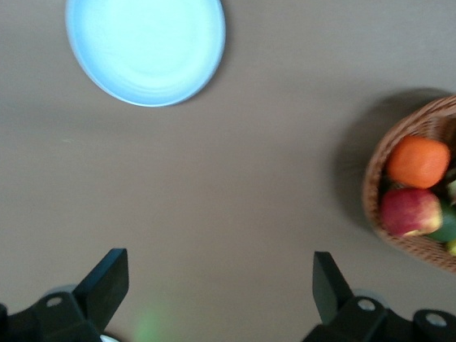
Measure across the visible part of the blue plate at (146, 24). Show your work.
Real size ≈ 20.3 cm
Edges: (67, 28), (224, 28)
Size in the image = 224 - 67 = 157 px
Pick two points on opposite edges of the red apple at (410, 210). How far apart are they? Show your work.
Real size ≈ 6.4 cm
Edges: (408, 188), (413, 236)
Size in the image = √((413 - 408)² + (236 - 188)²) = 48 px
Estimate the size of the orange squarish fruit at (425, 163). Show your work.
Real size ≈ 7.2 cm
Edges: (390, 155), (446, 169)
Size in the image = √((446 - 390)² + (169 - 155)²) = 58 px
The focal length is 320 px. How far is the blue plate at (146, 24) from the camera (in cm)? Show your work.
Distance = focal length · real size / size in the image = 320 · 20.3 / 157 = 41.4 cm
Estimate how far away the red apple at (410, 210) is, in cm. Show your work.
Distance = focal length · real size / size in the image = 320 · 6.4 / 48 = 42.7 cm
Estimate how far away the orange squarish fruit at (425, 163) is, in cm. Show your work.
Distance = focal length · real size / size in the image = 320 · 7.2 / 58 = 39.7 cm
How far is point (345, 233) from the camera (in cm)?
52.9
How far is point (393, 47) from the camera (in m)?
0.429
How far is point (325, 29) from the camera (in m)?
0.423
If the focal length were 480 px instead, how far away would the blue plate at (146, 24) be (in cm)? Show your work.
Distance = focal length · real size / size in the image = 480 · 20.3 / 157 = 62.1 cm
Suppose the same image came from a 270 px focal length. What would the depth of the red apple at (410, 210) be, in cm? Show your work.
Distance = focal length · real size / size in the image = 270 · 6.4 / 48 = 36.0 cm
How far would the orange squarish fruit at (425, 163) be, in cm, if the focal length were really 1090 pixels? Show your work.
Distance = focal length · real size / size in the image = 1090 · 7.2 / 58 = 135.3 cm
